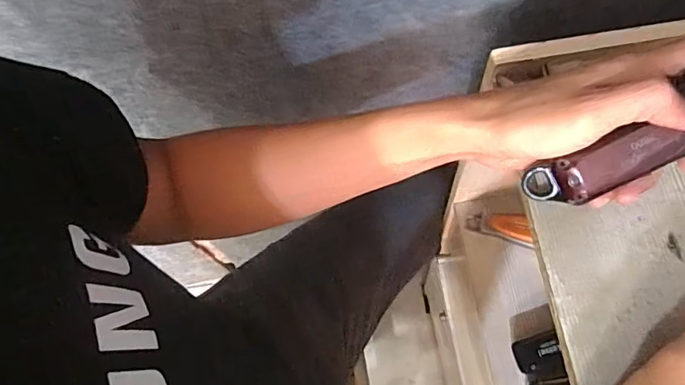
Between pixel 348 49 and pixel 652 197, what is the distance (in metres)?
0.299

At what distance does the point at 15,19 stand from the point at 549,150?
1.339ft

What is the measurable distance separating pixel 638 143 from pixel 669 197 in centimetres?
7.0

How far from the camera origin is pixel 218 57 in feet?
1.606

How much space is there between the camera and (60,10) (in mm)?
417

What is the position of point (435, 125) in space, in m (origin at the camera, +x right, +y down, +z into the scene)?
(0.059, -0.042, 0.326)

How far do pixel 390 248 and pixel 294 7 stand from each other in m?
0.347

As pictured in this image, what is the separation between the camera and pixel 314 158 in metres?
0.369

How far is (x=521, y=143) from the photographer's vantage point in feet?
0.966

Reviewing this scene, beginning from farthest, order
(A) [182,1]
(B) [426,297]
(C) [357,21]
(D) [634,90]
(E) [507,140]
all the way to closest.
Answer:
(B) [426,297] > (C) [357,21] > (A) [182,1] > (E) [507,140] > (D) [634,90]

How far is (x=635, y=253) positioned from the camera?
31.8 centimetres

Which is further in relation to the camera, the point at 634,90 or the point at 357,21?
the point at 357,21

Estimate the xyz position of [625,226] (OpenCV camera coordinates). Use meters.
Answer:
(0.183, 0.022, 0.325)

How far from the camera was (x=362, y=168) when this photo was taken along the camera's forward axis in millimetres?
364

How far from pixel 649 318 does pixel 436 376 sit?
2.985 ft

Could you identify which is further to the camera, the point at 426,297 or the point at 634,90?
the point at 426,297

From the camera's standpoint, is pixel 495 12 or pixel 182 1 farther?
pixel 495 12

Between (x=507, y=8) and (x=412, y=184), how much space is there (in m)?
0.293

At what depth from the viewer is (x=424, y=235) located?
2.331ft

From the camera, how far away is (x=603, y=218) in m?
0.329

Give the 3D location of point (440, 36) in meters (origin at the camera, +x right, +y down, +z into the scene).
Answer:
(0.095, -0.150, 0.502)

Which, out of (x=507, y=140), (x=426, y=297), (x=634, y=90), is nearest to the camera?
(x=634, y=90)

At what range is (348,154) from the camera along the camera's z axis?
35.9cm
